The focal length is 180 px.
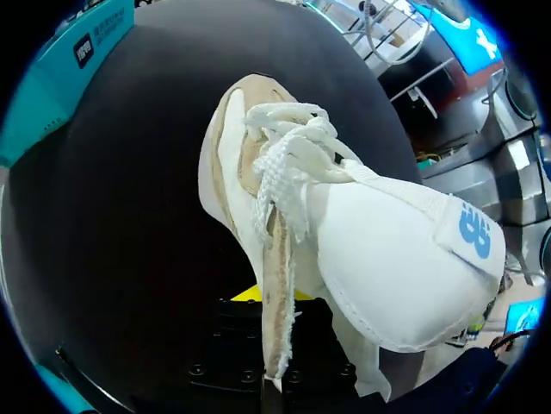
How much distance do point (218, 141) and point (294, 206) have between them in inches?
2.99

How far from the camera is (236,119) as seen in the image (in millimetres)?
111

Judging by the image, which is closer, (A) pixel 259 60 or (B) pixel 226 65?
(B) pixel 226 65

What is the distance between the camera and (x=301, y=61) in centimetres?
24.6

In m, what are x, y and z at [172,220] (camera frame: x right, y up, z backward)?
(-0.092, -0.008, -0.148)

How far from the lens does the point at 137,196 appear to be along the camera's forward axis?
0.458ft

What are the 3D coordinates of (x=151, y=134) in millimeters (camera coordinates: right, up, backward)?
(-132, 83, -152)

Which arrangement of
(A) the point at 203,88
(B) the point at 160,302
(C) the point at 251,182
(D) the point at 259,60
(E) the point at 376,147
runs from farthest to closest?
(E) the point at 376,147 → (D) the point at 259,60 → (A) the point at 203,88 → (B) the point at 160,302 → (C) the point at 251,182

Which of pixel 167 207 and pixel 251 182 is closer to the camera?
pixel 251 182

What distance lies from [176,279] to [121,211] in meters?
0.09

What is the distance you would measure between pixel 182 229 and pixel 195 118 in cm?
12.1

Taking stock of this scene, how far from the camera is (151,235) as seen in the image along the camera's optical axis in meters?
0.14

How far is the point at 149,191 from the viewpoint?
145 mm

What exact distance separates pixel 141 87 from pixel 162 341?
30.3 cm

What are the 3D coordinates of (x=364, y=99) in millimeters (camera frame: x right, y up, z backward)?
(181, 222, -280)

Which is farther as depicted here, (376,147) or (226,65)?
(376,147)

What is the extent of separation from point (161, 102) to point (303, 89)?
20.0 cm

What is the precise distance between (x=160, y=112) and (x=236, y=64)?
0.446 ft

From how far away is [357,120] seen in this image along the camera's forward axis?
25.4cm

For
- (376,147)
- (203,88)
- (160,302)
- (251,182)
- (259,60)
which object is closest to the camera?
(251,182)

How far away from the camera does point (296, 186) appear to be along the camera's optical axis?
0.256 ft

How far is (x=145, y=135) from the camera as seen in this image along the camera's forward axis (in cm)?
14.9

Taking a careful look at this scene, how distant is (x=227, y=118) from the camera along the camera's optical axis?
115 millimetres
